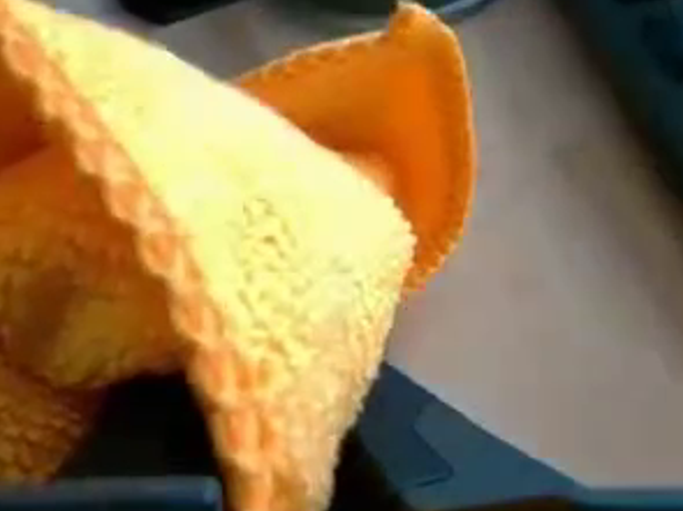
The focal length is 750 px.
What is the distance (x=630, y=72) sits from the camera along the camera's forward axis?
0.475 feet

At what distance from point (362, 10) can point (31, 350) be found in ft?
0.386

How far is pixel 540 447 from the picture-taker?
0.388 feet

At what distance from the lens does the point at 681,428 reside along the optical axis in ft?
0.395

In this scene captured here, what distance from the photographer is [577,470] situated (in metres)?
0.116

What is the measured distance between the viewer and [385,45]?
0.108 meters

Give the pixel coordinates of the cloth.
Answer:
(262,382)

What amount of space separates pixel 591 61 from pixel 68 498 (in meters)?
0.149

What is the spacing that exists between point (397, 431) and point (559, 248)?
0.245 feet

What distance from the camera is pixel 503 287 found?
13.3cm

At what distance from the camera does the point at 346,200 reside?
82 millimetres

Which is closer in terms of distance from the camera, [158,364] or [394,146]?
[158,364]

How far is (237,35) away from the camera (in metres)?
0.167

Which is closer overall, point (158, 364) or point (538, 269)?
point (158, 364)

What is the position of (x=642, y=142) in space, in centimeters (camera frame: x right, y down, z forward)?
(5.4, -2.1, 14.8)

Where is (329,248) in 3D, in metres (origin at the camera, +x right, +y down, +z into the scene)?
(-0.001, -0.001, 0.075)

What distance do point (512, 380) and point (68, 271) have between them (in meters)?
0.078

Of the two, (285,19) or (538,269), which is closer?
(538,269)
